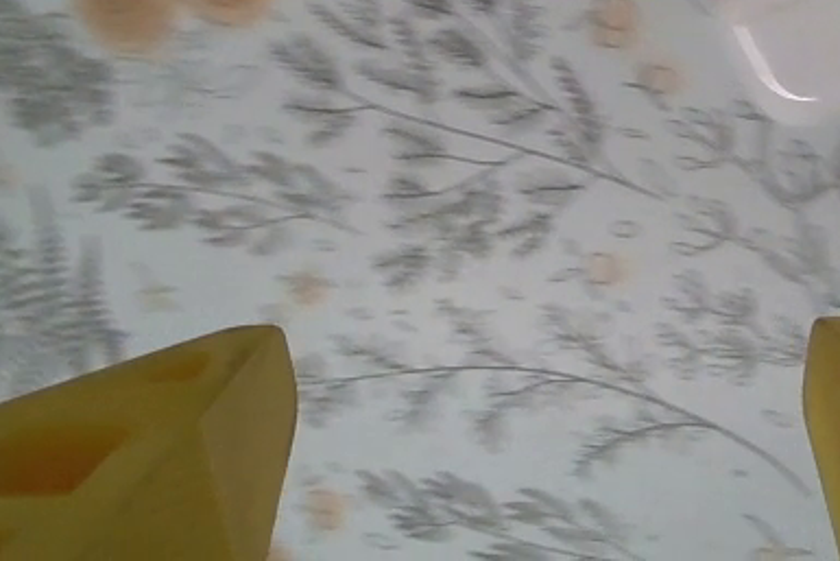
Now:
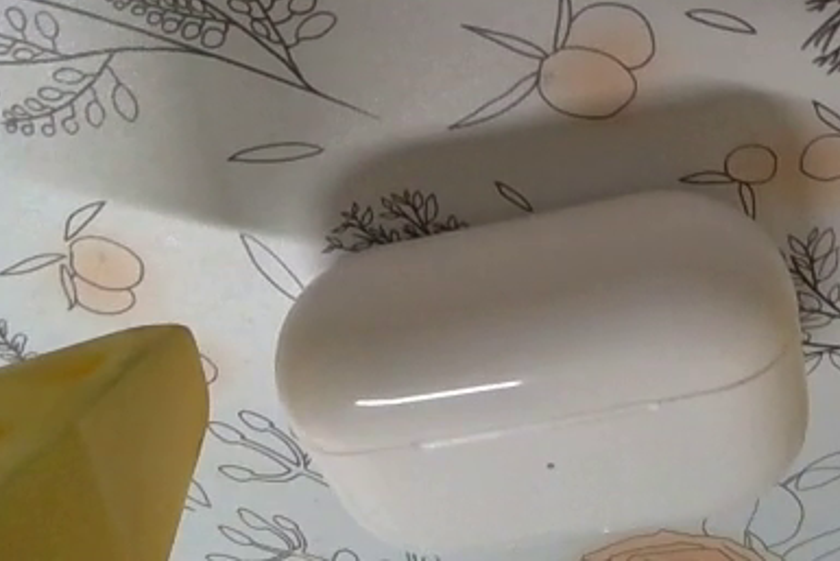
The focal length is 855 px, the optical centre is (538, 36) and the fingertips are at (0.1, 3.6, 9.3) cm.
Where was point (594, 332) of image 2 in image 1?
out of view
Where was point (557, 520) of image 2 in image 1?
out of view
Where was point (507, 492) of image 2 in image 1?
[831, 38]
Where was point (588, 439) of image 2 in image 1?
out of view
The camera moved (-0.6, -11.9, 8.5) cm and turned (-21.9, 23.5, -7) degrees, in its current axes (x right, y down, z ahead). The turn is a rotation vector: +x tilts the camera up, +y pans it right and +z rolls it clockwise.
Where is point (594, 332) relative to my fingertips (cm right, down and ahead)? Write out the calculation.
Match in image 1: out of view, so can't triangulate
Depth by eye ≈ 8.7 cm
Right of the camera = (x - centre x) × depth / focal length = (594 - 538) × 8.7 / 855 = 0.6 cm
Down from the camera = (y - centre y) × depth / focal length = (332 - 36) × 8.7 / 855 = 3.0 cm
Offset = (right, down, depth) - fingertips = (0.6, 3.0, 8.7) - (0.1, 3.6, 9.3) = (0.5, -0.6, -0.6) cm
Is that point where the fingertips would close? yes
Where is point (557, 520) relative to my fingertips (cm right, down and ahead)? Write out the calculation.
Match in image 1: out of view, so can't triangulate
Depth by eye ≈ 10.1 cm
Right of the camera = (x - centre x) × depth / focal length = (557 - 538) × 10.1 / 855 = 0.2 cm
Down from the camera = (y - centre y) × depth / focal length = (520 - 36) × 10.1 / 855 = 5.7 cm
Offset = (right, down, depth) - fingertips = (0.2, 5.7, 10.1) - (0.1, 3.6, 9.3) = (0.1, 2.1, 0.8) cm
Is that point where the fingertips would close? no
